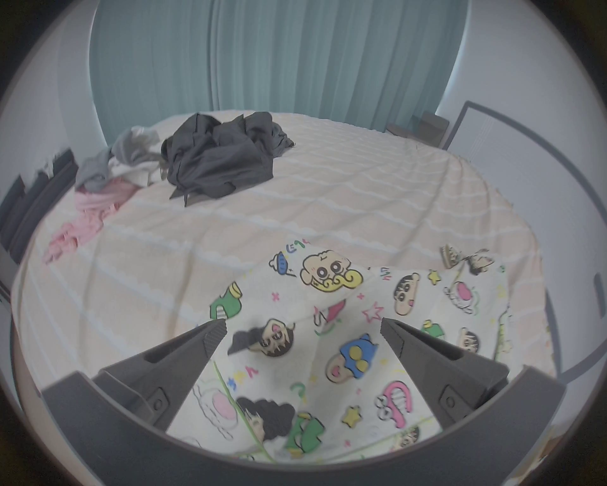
What depth does the camera see the spot at (x=199, y=348) at in inches? Digits only. 2.4
Tell me the distance between the camera and the spot at (x=225, y=221). I need it in inches. Digits only. 9.4
Determine whether the spot at (x=348, y=165) is positioned at a distance of less than 9.6 inches from the camera. Write 1 for yes and 0 for no. 0
Need to know how much deeper the spot at (x=386, y=225) is than the spot at (x=283, y=246). I need it in inches. Digits only. 2.2
I'm trying to tell which is farther from the camera, the spot at (x=321, y=359) or the spot at (x=305, y=271). spot at (x=305, y=271)
What's the 3D distance the spot at (x=305, y=271) to the spot at (x=386, y=225) in inches? Digits only. 7.0
